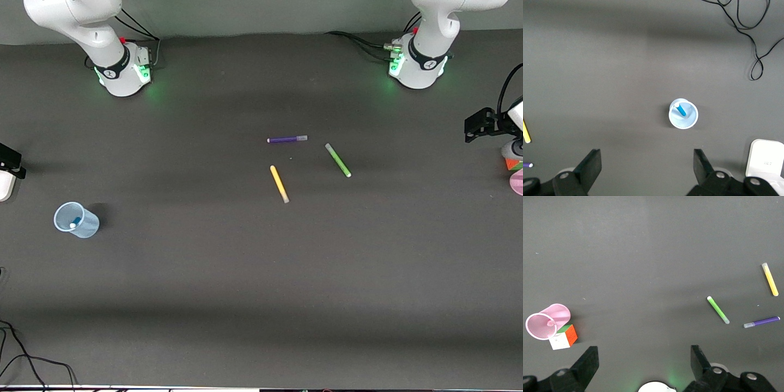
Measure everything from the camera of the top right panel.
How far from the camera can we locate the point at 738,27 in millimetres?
547

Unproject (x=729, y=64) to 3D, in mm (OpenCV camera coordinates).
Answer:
(268, -121, 562)

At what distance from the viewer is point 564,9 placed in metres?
0.56

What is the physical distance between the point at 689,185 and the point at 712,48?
530mm

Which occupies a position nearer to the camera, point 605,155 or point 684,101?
point 684,101

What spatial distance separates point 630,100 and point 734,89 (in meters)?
0.38

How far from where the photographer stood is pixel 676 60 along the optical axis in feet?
1.86

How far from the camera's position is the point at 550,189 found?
0.328 feet

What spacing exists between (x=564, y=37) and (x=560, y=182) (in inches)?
24.09

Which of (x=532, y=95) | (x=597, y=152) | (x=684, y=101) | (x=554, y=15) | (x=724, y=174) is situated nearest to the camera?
(x=724, y=174)

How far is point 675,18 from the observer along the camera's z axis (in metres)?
0.55

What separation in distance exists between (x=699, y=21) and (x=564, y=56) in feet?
1.67

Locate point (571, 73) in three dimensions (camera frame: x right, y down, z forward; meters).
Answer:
(-0.314, -0.093, 0.588)

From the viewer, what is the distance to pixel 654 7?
0.55 metres

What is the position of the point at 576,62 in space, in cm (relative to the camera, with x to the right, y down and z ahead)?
(-29.1, -13.3, 58.3)

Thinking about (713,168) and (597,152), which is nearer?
(597,152)

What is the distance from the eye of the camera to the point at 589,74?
0.59 m

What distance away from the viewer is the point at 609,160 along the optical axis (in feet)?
2.04

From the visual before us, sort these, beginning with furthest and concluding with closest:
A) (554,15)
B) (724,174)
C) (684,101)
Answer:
(554,15) > (684,101) > (724,174)

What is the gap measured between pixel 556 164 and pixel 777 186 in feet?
2.70

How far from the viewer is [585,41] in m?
0.57

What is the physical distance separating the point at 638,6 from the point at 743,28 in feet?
1.23

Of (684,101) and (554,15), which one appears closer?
(684,101)
